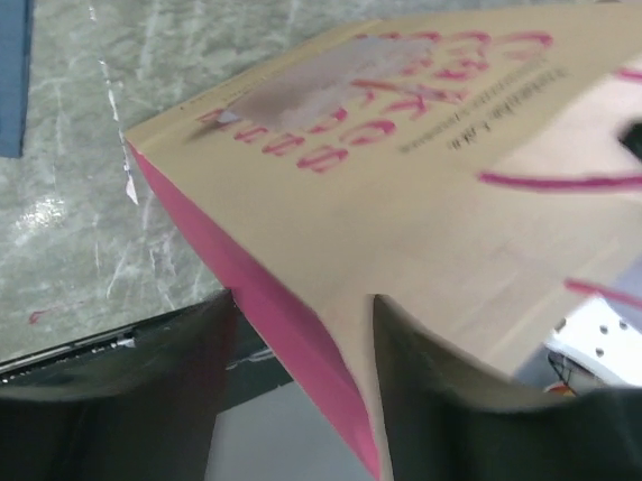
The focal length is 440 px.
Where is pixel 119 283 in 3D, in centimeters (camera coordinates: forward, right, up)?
(36.4, -16.8, -3.6)

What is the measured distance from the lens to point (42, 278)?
13.13 inches

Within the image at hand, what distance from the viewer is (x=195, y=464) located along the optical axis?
0.096m

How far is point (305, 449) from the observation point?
534mm

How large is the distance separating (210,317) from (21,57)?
27.6 cm

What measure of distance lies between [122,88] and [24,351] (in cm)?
22.1

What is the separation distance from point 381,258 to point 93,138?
26.6cm

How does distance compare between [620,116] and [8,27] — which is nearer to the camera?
[620,116]

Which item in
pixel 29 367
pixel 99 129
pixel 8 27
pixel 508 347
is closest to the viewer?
pixel 508 347

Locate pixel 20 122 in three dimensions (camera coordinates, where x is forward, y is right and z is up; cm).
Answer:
(29.4, -20.3, 8.0)

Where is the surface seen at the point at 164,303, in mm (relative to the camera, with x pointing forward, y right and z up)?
(389, -139, -56)

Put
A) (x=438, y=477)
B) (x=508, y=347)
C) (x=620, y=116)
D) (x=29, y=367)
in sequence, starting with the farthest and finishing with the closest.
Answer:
1. (x=29, y=367)
2. (x=620, y=116)
3. (x=508, y=347)
4. (x=438, y=477)

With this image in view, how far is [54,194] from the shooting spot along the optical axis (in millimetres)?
320

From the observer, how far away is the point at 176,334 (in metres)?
0.100

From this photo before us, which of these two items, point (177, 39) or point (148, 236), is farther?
point (148, 236)

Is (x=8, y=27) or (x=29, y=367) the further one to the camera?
(x=29, y=367)

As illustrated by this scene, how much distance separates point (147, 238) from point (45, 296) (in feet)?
0.290

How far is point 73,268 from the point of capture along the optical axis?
1.124ft

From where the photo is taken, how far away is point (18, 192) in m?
0.309

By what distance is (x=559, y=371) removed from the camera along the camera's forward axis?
77.0 centimetres

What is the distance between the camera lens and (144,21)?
1.030 feet

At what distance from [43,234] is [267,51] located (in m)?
0.227
